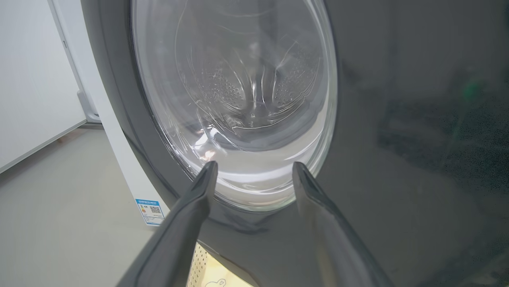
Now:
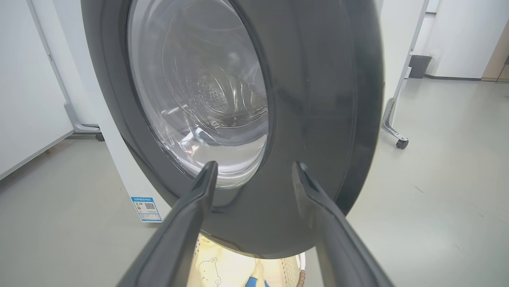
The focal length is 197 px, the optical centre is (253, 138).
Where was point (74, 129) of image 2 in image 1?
[87, 118]
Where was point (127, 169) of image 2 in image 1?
[132, 169]
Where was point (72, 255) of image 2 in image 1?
[72, 255]
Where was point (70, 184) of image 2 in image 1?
[77, 177]
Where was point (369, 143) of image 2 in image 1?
moved
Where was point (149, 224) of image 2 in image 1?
[154, 227]
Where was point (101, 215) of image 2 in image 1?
[105, 212]
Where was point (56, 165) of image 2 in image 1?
[65, 155]
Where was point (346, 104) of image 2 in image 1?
moved
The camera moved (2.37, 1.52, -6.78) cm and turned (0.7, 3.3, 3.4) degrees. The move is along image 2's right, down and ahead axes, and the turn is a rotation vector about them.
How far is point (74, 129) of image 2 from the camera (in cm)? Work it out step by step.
Same point in image 1: (87, 118)
Lens distortion: too large to triangulate
Depth ≈ 105.2 cm
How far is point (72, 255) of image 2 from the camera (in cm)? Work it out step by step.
Same point in image 1: (72, 255)
Lens distortion: too large to triangulate
Depth ≈ 53.2 cm
